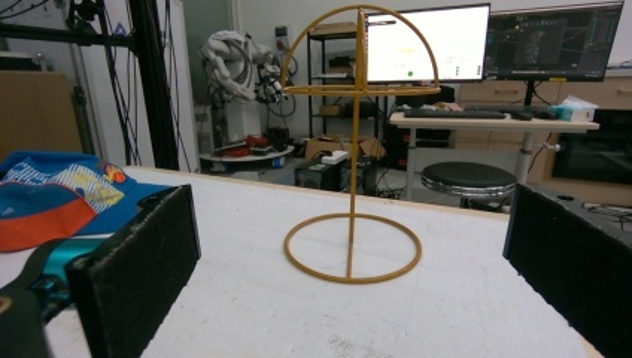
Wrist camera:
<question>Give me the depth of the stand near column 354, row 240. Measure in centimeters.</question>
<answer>39.2 centimeters.</answer>
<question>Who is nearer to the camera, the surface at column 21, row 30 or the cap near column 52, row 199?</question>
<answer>The cap near column 52, row 199.</answer>
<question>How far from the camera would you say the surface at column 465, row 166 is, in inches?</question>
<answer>49.3 inches.</answer>
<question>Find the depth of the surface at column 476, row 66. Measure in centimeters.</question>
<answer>158.0 centimeters.</answer>
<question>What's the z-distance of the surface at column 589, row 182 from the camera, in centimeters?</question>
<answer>210.6 centimeters.</answer>
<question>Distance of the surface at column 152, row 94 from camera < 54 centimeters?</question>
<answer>Nope.</answer>
